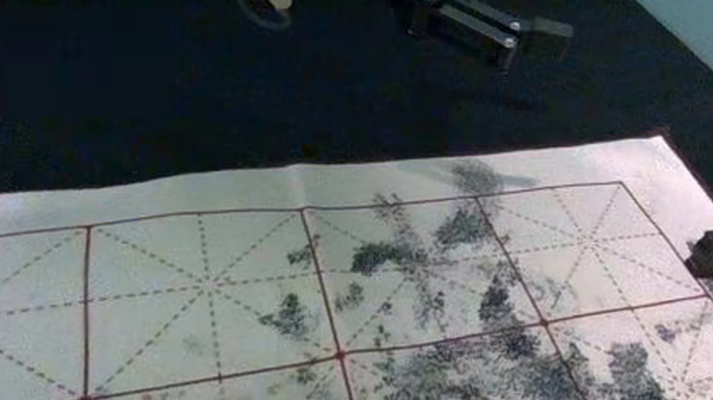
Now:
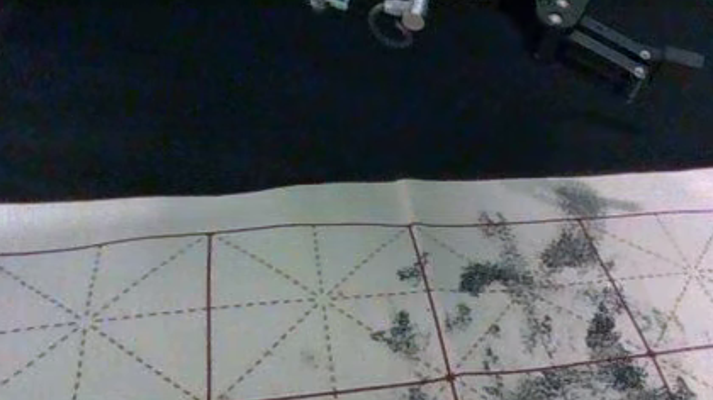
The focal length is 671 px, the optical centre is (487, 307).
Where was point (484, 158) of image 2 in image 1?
[380, 141]
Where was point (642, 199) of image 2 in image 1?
[539, 174]
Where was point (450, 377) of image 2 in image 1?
[340, 355]
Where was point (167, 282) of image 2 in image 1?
[41, 277]
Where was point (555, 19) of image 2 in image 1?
out of view
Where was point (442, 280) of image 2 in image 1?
[333, 261]
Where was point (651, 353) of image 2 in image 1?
[543, 322]
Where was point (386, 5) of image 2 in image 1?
out of view
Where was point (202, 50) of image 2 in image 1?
[84, 41]
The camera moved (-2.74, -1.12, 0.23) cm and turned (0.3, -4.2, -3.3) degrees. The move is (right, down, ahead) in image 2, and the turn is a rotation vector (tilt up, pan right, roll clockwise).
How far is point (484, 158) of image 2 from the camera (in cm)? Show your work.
Same point in image 1: (380, 141)
Lens distortion: small
With the camera's turn undone = (380, 141) rotated by (-0.3, 4.2, 3.3) degrees = (440, 142)
Parallax in x = 440 − 484 = -44 px
Pixels from centre = 440 − 487 = -47 px
Depth = (focal length × move right − pixels from centre × move ahead) / parallax = (671 × (-2.74) − (-47) × 0.23) / (-44) = (-1838.54 − (-10.81)) / (-44) = -1827.73 / (-44) = 41.5 cm
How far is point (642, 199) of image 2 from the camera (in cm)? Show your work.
Same point in image 1: (539, 174)
Lens distortion: small
With the camera's turn undone = (539, 174) rotated by (-0.3, 4.2, 3.3) degrees = (596, 181)
Parallax in x = 596 − 642 = -46 px
Pixels from centre = 596 − 487 = 109 px
Depth = (focal length × move right − pixels from centre × move ahead) / parallax = (671 × (-2.74) − 109 × 0.23) / (-46) = (-1838.54 − 25.07) / (-46) = -1863.61 / (-46) = 40.5 cm
